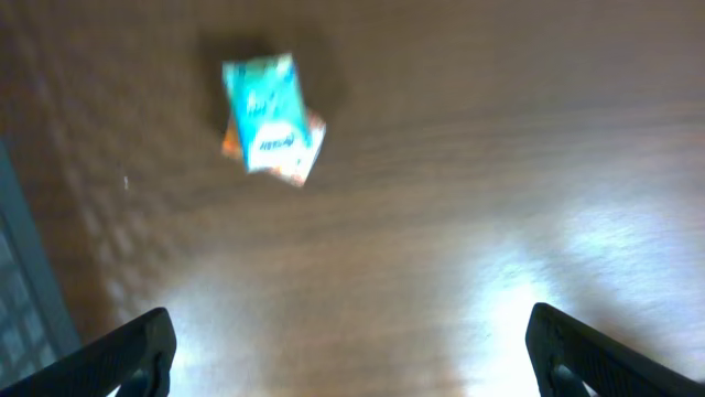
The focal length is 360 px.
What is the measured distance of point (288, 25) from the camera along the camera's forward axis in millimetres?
295

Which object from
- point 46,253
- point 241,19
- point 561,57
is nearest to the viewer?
point 241,19

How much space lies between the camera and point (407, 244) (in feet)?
1.172

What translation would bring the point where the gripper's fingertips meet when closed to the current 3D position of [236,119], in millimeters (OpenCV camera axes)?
(-86, -93, 170)

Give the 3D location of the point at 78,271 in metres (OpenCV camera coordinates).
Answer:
(-0.268, 0.071, 0.345)

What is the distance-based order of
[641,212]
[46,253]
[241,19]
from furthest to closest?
1. [641,212]
2. [46,253]
3. [241,19]

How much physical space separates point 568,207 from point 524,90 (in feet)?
0.418

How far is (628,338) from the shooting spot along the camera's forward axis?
15.92 inches

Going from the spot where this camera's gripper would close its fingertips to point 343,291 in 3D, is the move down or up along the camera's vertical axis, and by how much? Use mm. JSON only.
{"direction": "down", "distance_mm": 61}

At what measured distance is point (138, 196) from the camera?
329mm

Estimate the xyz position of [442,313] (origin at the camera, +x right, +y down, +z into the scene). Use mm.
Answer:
(96, 123, 382)

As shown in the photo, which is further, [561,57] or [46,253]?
[46,253]

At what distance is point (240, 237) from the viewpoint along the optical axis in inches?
13.59

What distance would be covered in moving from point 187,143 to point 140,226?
9.5cm

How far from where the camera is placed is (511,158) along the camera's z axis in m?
0.338

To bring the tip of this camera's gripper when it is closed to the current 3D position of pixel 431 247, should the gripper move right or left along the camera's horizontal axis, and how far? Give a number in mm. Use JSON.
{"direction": "right", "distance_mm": 80}

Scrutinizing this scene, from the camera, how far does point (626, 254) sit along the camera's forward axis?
14.73 inches

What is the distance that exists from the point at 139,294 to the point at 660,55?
0.541 m

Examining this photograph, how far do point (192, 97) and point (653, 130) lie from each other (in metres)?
0.428

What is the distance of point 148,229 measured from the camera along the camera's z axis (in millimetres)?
338

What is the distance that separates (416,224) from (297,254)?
121 mm

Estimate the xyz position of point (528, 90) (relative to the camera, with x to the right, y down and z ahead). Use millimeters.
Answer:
(158, -97, 321)

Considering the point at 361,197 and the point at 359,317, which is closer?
the point at 361,197

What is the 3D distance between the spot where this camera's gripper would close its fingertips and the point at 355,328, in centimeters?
30.4

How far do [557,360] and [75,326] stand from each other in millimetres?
443

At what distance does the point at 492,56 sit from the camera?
31.0 centimetres

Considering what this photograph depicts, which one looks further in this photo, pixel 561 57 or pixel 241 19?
pixel 561 57
